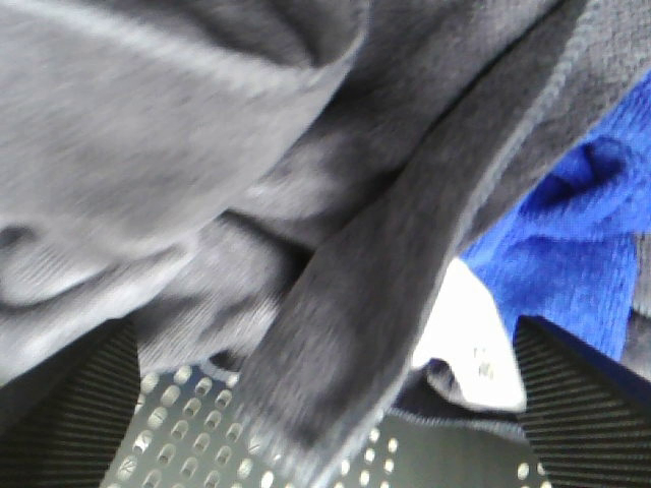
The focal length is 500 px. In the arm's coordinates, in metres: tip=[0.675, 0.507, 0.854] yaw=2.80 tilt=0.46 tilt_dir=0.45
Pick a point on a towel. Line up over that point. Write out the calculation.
Towel: at (336, 255)
Going straight down, the gripper lands at: (326, 344)
Gap right in the picture ≈ -0.006 m
Gap up in the picture ≈ 0.003 m
Picture right, in the arm's axes = (cos(yaw), sin(yaw)) = (cos(2.80), sin(2.80)) = (-0.942, 0.335)
Picture up, in the arm's axes = (-sin(yaw), cos(yaw)) = (-0.335, -0.942)
Move = gap right · picture right + gap up · picture up = -0.006 · (-0.942, 0.335) + 0.003 · (-0.335, -0.942) = (0.005, -0.005) m
Goal = tip + move = (0.675, 0.507) + (0.005, -0.005) = (0.680, 0.502) m
Distance to move = √(0.005² + (-0.005)²) = 0.007 m
Lined up already (within 0.02 m)? 0.007 < 0.02, so yes
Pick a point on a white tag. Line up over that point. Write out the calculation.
White tag: at (463, 337)
Going straight down, the gripper lands at: (326, 344)
Gap right in the picture ≈ 0.030 m
Gap up in the picture ≈ 0.010 m
Picture right, in the arm's axes = (cos(yaw), sin(yaw)) = (cos(2.80), sin(2.80)) = (-0.942, 0.335)
Picture up, in the arm's axes = (-sin(yaw), cos(yaw)) = (-0.335, -0.942)
Move = gap right · picture right + gap up · picture up = 0.030 · (-0.942, 0.335) + 0.010 · (-0.335, -0.942) = (-0.032, 0.001) m
Goal = tip + move = (0.675, 0.507) + (-0.032, 0.001) = (0.643, 0.508) m
Distance to move = √((-0.032)² + 0.001²) = 0.032 m
Lined up already (within 0.02 m)? 0.032 ≥ 0.02, so no
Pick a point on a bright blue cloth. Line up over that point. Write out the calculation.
Bright blue cloth: at (570, 245)
Going straight down, the gripper lands at: (326, 344)
Gap right in the picture ≈ 0.056 m
Gap up in the picture ≈ 0.003 m
Picture right, in the arm's axes = (cos(yaw), sin(yaw)) = (cos(2.80), sin(2.80)) = (-0.942, 0.335)
Picture up, in the arm's axes = (-sin(yaw), cos(yaw)) = (-0.335, -0.942)
Move = gap right · picture right + gap up · picture up = 0.056 · (-0.942, 0.335) + 0.003 · (-0.335, -0.942) = (-0.054, 0.016) m
Goal = tip + move = (0.675, 0.507) + (-0.054, 0.016) = (0.621, 0.523) m
Distance to move = √((-0.054)² + 0.016²) = 0.056 m
Lined up already (within 0.02 m)? 0.056 ≥ 0.02, so no
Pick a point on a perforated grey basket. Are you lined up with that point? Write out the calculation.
Perforated grey basket: at (194, 447)
Going straight down, the gripper lands at: (326, 344)
Gap right in the picture ≈ -0.054 m
Gap up in the picture ≈ -0.097 m
Picture right, in the arm's axes = (cos(yaw), sin(yaw)) = (cos(2.80), sin(2.80)) = (-0.942, 0.335)
Picture up, in the arm's axes = (-sin(yaw), cos(yaw)) = (-0.335, -0.942)
Move = gap right · picture right + gap up · picture up = -0.054 · (-0.942, 0.335) + (-0.097) · (-0.335, -0.942) = (0.083, 0.073) m
Goal = tip + move = (0.675, 0.507) + (0.083, 0.073) = (0.758, 0.580) m
Distance to move = √(0.083² + 0.073²) = 0.111 m
Lined up (within 0.02 m)? 0.111 ≥ 0.02, so no
